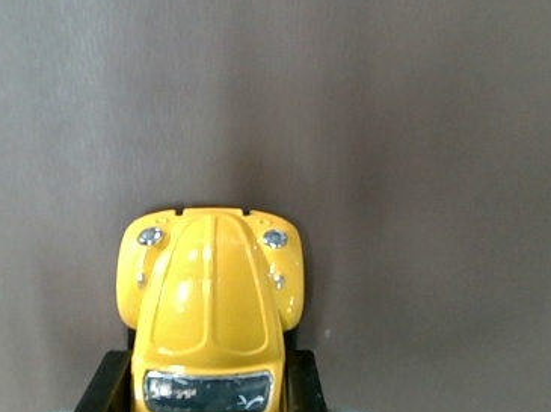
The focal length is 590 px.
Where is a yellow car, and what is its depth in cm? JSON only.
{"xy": [212, 275], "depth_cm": 13.6}
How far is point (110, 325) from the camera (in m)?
0.163
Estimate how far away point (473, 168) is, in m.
0.158
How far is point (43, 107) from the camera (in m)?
0.152
